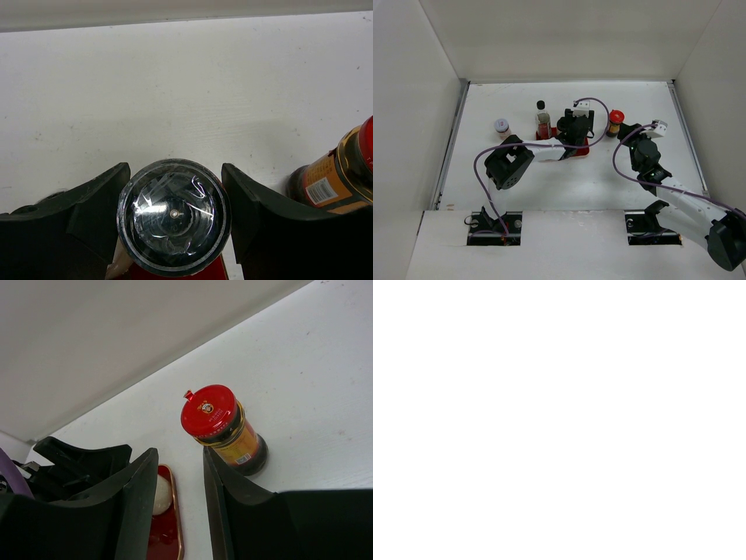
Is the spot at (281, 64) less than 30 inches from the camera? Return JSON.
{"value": true}
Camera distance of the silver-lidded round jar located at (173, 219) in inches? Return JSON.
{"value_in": 5}
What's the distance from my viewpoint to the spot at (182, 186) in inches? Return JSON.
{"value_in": 5}
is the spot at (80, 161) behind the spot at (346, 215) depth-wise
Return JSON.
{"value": true}
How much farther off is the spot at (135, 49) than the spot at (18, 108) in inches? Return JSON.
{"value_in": 2}
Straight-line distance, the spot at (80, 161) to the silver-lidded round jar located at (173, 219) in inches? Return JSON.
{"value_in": 8}
